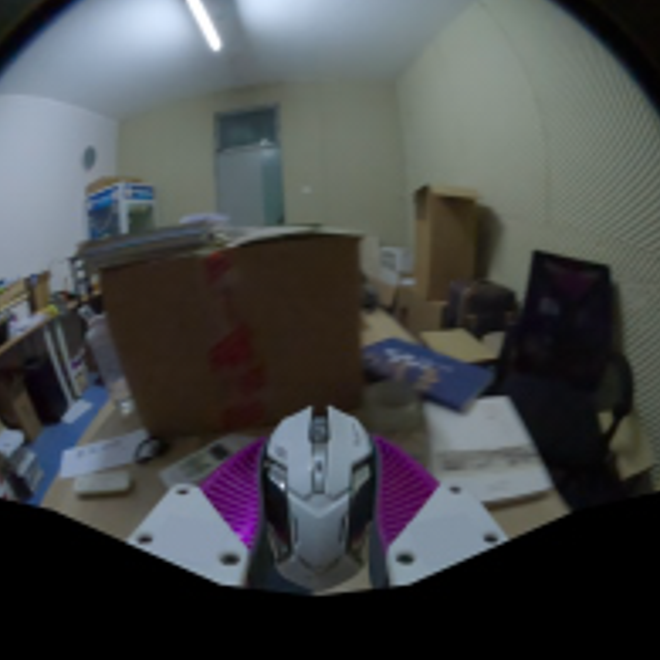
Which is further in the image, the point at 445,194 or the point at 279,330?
the point at 445,194

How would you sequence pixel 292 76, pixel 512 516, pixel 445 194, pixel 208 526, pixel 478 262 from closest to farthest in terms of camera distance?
1. pixel 208 526
2. pixel 512 516
3. pixel 445 194
4. pixel 478 262
5. pixel 292 76

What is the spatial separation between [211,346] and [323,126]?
379.5 centimetres

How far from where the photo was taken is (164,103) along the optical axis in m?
2.722

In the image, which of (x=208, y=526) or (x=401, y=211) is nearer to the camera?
(x=208, y=526)

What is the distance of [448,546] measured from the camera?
6.6cm

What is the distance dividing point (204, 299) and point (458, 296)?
64.79 inches

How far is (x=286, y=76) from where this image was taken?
9.262 ft

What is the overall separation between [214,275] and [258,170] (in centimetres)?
356.2

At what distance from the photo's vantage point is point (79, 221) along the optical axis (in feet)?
7.141

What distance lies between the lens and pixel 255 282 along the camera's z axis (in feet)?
1.358

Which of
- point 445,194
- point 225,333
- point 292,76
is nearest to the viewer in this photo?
point 225,333

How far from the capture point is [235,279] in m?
0.405

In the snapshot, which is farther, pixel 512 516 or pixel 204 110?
pixel 204 110

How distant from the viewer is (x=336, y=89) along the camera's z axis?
296.5 cm

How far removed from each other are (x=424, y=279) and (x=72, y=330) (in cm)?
304.1

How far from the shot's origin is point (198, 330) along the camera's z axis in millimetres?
411

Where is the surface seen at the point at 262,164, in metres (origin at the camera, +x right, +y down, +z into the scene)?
(-0.835, -2.106, 3.265)

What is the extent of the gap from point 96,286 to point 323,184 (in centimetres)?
284.6

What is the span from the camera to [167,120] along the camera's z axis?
284.4cm

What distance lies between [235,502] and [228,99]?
14.448 feet

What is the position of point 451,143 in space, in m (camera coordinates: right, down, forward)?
(1.153, -1.711, 2.161)

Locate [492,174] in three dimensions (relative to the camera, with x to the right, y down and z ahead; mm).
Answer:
(1224, -1145, 1721)
